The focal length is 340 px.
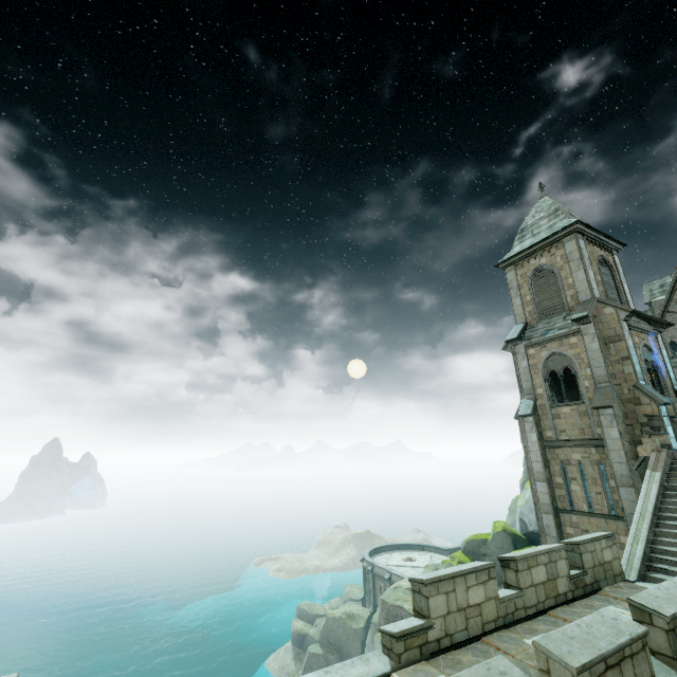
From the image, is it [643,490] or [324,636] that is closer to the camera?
[643,490]

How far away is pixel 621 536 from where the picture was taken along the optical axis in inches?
640

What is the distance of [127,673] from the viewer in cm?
4922

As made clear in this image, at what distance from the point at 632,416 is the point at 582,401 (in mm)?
2108

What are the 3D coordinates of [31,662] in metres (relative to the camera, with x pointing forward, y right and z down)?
(52.38, -47.55, 50.17)

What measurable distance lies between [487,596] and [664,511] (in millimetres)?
9710

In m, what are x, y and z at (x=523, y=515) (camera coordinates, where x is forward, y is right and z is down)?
(26.47, 14.43, 13.85)

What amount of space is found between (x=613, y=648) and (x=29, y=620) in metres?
109

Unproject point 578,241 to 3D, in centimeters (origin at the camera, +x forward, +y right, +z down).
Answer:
(2050, 1451, -586)

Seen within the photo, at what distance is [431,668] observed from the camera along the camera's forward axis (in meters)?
6.91

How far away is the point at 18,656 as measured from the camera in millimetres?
60219

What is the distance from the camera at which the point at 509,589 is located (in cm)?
934

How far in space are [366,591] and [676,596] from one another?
158ft

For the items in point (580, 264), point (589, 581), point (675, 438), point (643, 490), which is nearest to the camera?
point (589, 581)

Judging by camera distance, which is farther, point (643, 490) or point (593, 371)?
point (593, 371)

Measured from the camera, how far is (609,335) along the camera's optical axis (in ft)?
60.3

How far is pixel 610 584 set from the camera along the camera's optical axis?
10820 millimetres

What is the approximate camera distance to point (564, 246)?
21156 millimetres

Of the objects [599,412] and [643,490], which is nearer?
[643,490]

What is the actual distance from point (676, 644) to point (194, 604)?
79.2 meters

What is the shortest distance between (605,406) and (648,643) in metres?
13.2

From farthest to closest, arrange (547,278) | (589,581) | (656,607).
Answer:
1. (547,278)
2. (589,581)
3. (656,607)

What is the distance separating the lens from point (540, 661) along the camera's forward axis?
5.15m
